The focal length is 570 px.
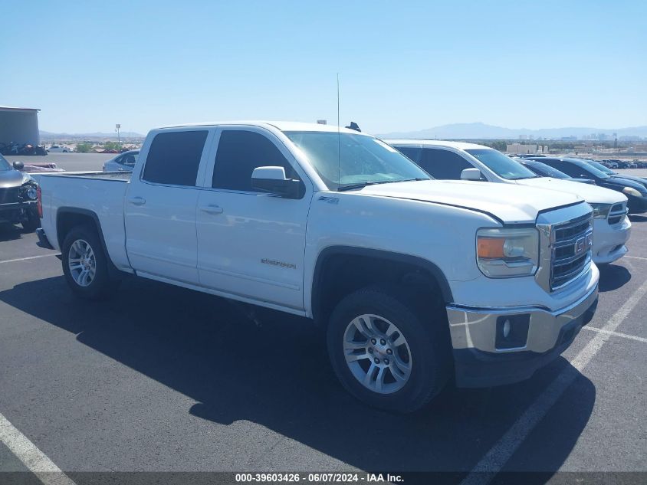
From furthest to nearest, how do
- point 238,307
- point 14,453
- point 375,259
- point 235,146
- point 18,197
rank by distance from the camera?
point 18,197 > point 238,307 > point 235,146 > point 375,259 > point 14,453

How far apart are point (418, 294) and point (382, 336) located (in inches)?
15.5

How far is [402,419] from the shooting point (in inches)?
157

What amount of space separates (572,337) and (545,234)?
31.5 inches

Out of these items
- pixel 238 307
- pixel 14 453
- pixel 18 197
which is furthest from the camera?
pixel 18 197

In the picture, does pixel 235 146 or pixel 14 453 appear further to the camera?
pixel 235 146

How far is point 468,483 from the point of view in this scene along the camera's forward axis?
323 centimetres

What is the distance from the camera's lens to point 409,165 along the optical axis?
5.54 m

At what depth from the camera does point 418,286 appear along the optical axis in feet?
13.5

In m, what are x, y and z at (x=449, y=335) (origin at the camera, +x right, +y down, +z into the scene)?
(0.86, 0.64, 3.88)

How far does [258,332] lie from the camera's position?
5.70 m

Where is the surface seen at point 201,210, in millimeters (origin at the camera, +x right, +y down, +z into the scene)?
(-1101, -290, 5136)

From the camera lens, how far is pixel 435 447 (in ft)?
11.9

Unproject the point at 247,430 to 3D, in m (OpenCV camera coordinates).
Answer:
(-0.51, 1.25, 3.78)

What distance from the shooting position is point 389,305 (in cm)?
388

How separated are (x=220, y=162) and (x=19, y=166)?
808 centimetres

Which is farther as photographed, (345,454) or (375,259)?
(375,259)

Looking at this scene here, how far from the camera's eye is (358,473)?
3330 mm

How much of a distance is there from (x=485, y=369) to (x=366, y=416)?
3.04ft

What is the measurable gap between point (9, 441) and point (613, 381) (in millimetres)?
4405

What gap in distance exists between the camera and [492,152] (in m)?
9.54

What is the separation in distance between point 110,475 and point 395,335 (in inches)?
79.3

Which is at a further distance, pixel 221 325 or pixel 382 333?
pixel 221 325
